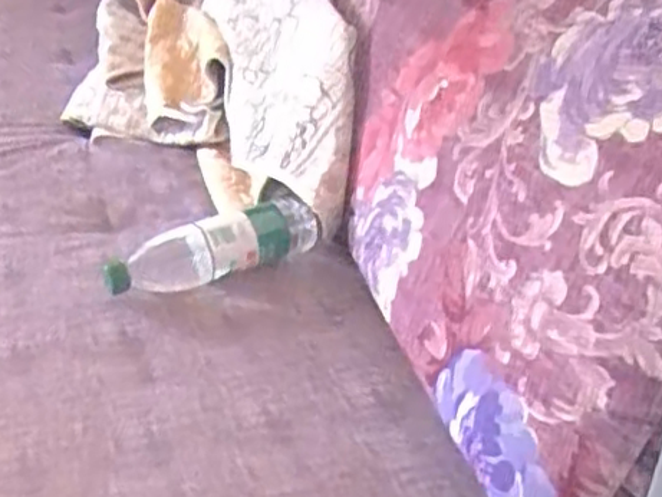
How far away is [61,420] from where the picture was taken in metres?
0.687

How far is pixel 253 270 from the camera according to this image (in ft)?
2.950

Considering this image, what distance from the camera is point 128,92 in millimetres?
1192

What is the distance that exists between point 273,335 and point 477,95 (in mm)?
293

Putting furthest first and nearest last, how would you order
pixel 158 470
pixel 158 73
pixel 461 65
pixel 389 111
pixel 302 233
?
1. pixel 158 73
2. pixel 302 233
3. pixel 389 111
4. pixel 461 65
5. pixel 158 470

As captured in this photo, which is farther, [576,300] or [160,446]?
[160,446]

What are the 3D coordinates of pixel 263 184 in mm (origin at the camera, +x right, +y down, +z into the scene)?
(-76, -72, 959)

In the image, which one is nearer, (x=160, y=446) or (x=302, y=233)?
(x=160, y=446)

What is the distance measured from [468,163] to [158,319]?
0.331 meters

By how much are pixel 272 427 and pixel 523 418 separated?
0.726 feet

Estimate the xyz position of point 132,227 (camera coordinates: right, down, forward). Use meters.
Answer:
(-0.226, -0.024, 0.972)

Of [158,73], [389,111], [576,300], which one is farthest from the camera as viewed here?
[158,73]

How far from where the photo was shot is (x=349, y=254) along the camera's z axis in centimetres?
90.6

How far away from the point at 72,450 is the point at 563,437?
14.50 inches

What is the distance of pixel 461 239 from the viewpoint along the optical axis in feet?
2.240

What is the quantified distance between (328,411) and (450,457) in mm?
108

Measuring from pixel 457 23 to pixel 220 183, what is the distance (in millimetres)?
410

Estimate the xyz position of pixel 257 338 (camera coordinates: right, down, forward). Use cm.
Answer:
(-6.9, 8.5, 81.1)

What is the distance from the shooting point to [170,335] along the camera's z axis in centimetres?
80.1

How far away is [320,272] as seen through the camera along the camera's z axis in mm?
928

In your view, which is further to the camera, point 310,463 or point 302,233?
point 302,233

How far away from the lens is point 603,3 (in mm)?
633

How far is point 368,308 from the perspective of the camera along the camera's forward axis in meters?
0.863
